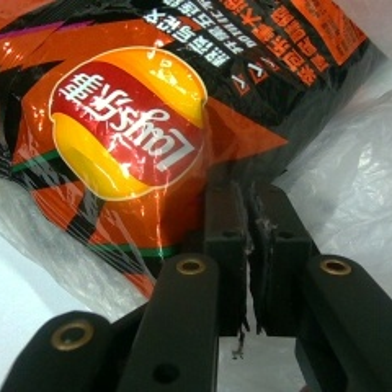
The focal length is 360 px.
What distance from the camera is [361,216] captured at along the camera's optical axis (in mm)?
154

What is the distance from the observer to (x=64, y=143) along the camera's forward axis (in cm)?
10.9

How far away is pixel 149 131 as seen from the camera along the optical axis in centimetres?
9.6

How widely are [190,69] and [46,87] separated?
0.146 feet

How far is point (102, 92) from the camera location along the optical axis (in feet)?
0.352

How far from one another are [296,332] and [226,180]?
4.3 centimetres

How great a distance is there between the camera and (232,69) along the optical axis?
0.118 m

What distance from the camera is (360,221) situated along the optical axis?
15.3cm

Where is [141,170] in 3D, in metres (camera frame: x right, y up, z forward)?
(-0.014, 0.006, 0.090)

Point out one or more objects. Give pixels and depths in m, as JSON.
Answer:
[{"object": "chip packet", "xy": [108, 123], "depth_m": 0.106}]

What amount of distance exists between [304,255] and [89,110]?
0.244 feet

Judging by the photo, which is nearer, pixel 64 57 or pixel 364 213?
pixel 64 57

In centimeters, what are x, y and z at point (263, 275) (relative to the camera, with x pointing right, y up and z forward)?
(1.5, -1.7, 7.8)

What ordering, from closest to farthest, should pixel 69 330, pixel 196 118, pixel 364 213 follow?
pixel 69 330 < pixel 196 118 < pixel 364 213

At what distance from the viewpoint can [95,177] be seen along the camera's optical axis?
10.9 centimetres

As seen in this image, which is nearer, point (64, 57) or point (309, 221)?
point (64, 57)

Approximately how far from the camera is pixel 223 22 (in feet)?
0.406

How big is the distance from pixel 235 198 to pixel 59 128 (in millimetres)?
58
